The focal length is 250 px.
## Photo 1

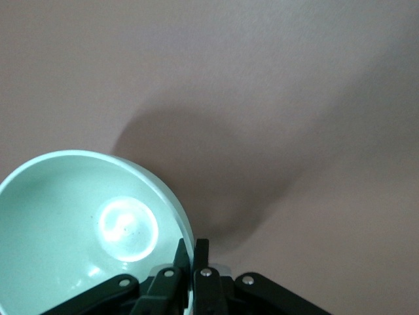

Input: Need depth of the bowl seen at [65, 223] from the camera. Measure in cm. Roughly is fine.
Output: It's about 18 centimetres away.
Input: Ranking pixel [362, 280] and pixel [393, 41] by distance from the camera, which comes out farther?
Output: That's pixel [362, 280].
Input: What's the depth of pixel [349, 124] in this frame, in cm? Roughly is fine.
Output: I'd estimate 18 centimetres.
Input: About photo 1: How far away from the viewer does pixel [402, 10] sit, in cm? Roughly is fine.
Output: Maybe 16 centimetres.
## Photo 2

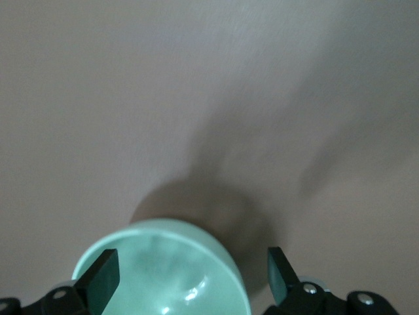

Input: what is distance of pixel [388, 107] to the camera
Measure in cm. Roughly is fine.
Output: 18 centimetres from the camera.
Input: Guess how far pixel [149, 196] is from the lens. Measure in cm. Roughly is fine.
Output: I'd estimate 22 centimetres.
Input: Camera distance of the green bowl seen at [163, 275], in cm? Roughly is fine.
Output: Looks like 23 centimetres.
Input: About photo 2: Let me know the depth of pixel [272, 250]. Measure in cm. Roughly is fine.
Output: Close to 14 centimetres.
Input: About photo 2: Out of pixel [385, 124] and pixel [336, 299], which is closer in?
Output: Pixel [336, 299], it seems.
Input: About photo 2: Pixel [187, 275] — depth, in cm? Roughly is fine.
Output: It's about 23 centimetres away.
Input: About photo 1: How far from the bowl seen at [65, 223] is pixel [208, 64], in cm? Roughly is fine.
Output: Just about 15 centimetres.
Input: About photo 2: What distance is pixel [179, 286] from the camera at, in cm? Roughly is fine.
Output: I'd say 23 centimetres.
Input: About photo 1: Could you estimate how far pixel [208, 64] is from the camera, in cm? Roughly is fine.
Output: Around 19 centimetres.
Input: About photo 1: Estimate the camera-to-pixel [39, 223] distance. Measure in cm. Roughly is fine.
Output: I'd estimate 16 centimetres.
